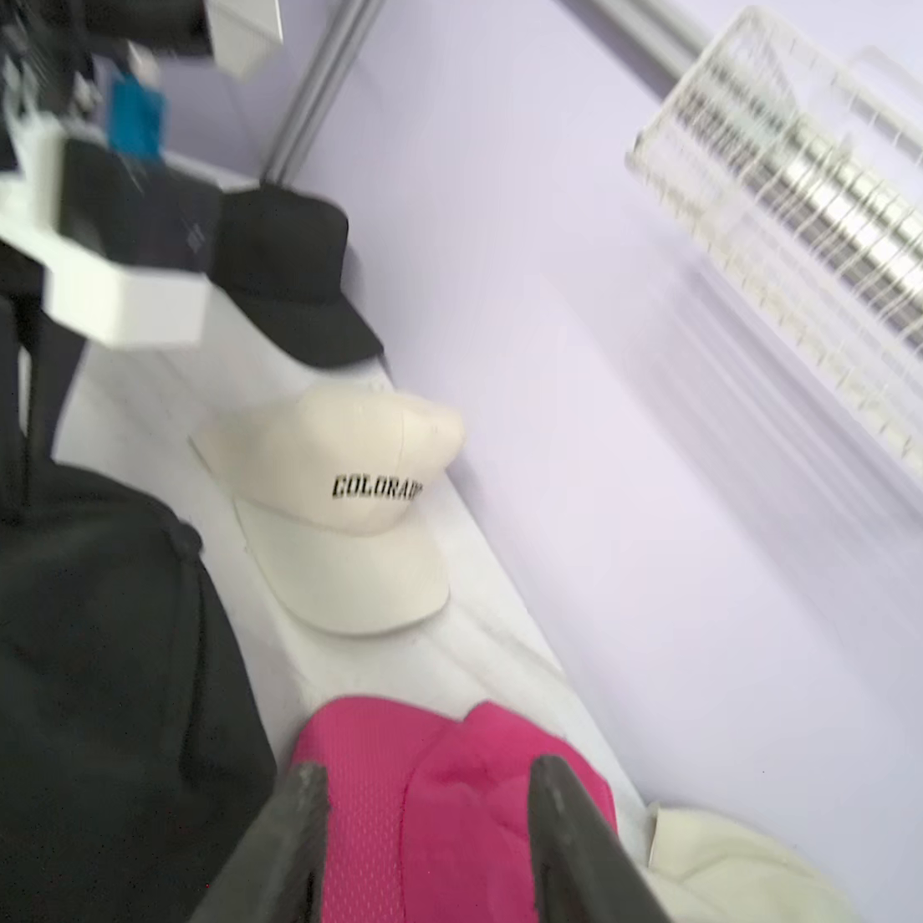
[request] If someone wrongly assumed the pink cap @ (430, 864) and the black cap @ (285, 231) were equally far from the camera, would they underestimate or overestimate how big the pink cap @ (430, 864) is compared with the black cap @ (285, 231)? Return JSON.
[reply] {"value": "overestimate"}
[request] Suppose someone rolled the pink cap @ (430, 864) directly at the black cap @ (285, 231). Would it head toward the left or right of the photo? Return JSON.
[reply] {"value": "left"}
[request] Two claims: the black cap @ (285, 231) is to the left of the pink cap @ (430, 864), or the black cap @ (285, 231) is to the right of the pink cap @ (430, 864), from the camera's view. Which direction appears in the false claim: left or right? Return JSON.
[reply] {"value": "right"}
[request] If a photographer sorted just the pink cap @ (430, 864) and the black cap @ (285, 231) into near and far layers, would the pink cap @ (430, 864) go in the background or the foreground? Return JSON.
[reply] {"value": "the foreground"}
